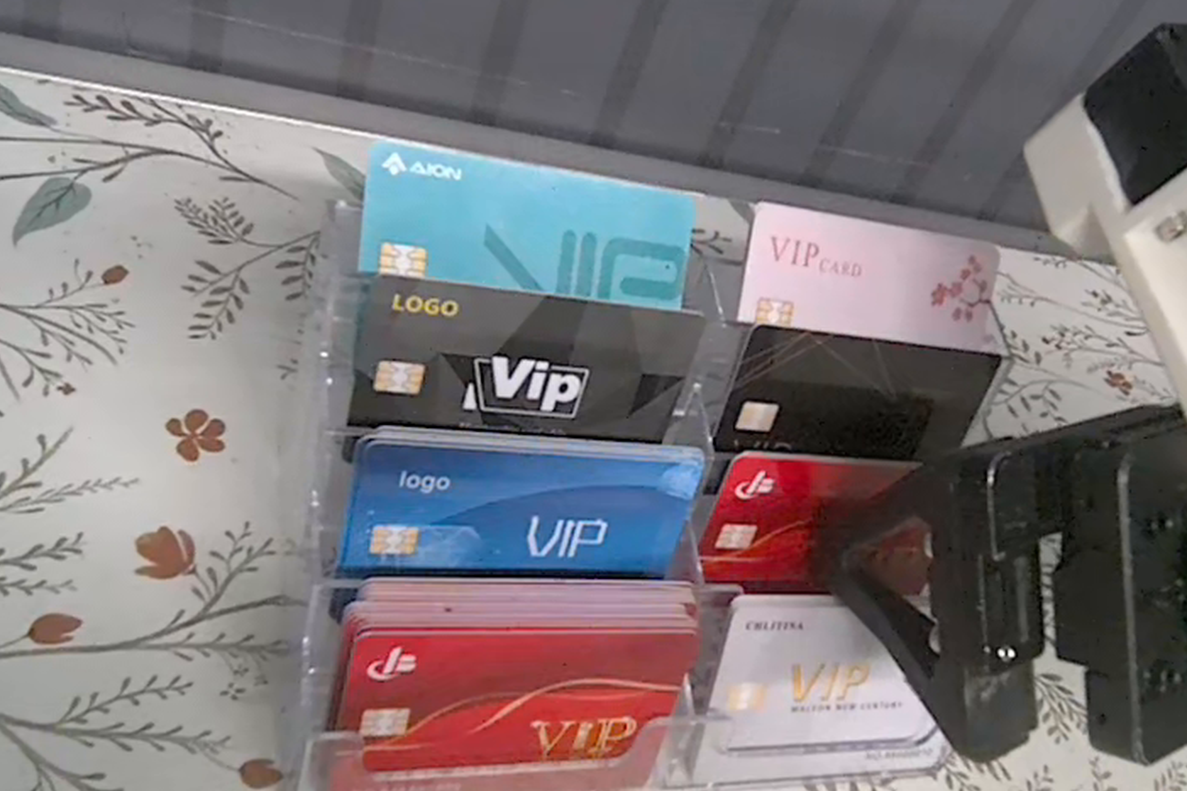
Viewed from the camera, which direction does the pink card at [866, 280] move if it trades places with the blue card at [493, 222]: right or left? left
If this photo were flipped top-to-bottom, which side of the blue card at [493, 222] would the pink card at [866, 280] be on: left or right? right
